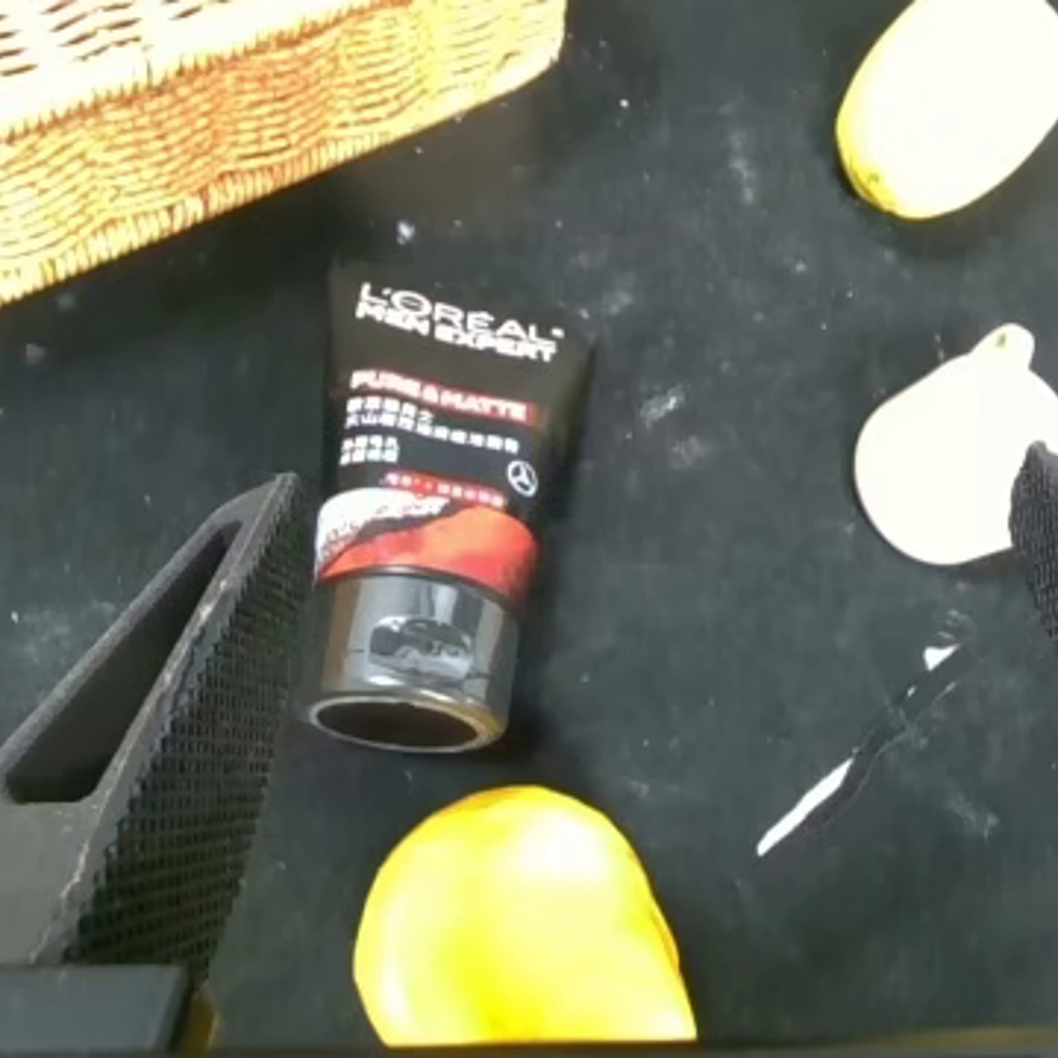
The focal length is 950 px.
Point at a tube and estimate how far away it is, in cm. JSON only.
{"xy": [456, 371], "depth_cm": 24.8}
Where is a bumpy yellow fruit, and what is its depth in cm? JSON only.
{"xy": [515, 944], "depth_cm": 18.0}
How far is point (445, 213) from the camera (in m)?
0.278
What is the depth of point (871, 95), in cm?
29.0
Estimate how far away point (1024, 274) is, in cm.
33.6
